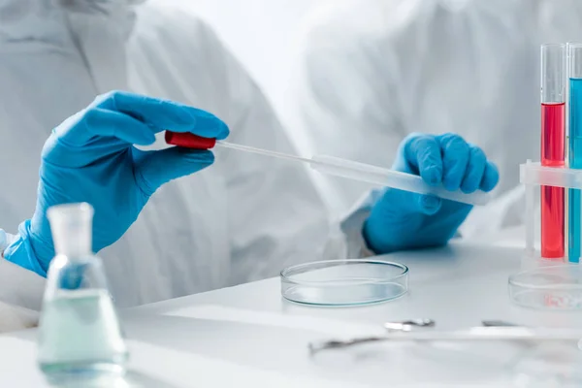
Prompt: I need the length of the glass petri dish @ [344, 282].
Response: close to 93mm

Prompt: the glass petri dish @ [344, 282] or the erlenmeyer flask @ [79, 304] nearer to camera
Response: The erlenmeyer flask is in front.

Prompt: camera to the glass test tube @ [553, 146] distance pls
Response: Depth: 984mm.

